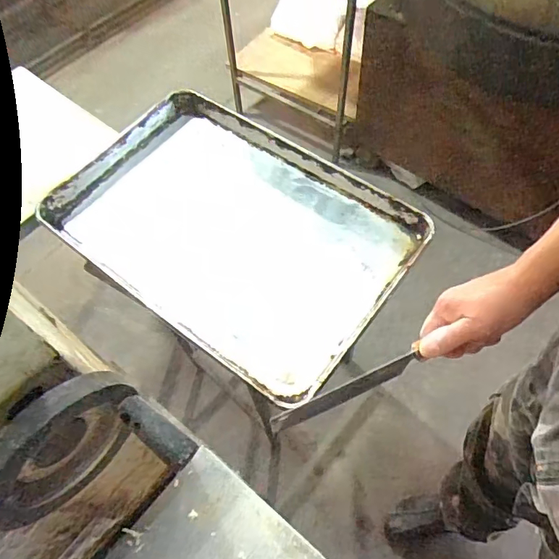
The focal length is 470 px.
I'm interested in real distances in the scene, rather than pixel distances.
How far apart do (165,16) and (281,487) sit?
202.3cm

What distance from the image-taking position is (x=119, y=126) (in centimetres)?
262.7

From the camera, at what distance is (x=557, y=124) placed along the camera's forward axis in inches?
47.95

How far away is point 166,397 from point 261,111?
1260 mm

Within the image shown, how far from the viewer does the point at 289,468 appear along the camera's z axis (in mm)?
1404

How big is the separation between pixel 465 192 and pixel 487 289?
1.234m

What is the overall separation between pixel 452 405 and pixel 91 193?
1.179 meters

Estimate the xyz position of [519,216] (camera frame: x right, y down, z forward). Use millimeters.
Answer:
(806, -213, 1572)

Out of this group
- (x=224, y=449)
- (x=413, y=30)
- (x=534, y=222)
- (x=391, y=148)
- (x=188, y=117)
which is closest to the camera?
(x=188, y=117)

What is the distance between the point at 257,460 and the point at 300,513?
19.0cm

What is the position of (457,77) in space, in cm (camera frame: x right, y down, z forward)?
(46.8, -53.3, 123.2)

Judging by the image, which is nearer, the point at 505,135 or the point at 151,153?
the point at 151,153

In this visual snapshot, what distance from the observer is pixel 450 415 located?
1.445 m

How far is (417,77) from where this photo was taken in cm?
139.0

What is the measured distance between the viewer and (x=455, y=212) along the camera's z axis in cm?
169.6

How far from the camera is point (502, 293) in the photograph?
0.483 meters

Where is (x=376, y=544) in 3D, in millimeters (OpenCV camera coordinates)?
(278, 758, 1337)

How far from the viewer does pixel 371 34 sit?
4.381ft

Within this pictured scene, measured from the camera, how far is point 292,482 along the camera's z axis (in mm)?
1392

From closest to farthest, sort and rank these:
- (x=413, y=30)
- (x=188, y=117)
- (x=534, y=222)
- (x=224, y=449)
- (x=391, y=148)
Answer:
(x=188, y=117) < (x=413, y=30) < (x=224, y=449) < (x=534, y=222) < (x=391, y=148)

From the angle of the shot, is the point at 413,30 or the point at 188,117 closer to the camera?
the point at 188,117

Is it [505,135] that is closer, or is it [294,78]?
[505,135]

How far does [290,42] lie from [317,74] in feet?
0.808
